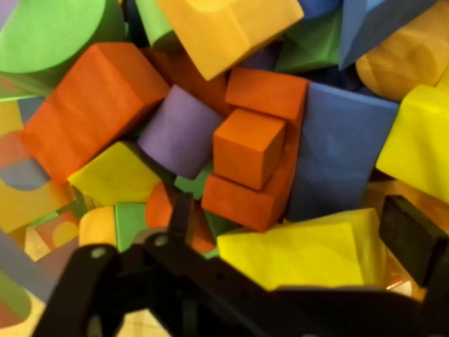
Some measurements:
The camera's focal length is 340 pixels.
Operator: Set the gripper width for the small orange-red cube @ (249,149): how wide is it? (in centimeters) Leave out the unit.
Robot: 3.3
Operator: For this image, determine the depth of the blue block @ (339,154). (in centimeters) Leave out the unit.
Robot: 15.9
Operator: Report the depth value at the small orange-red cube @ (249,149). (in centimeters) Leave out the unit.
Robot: 15.0
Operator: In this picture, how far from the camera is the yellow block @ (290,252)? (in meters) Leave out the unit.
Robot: 0.159
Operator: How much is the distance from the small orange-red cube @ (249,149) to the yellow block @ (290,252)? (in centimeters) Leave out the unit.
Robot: 5.2
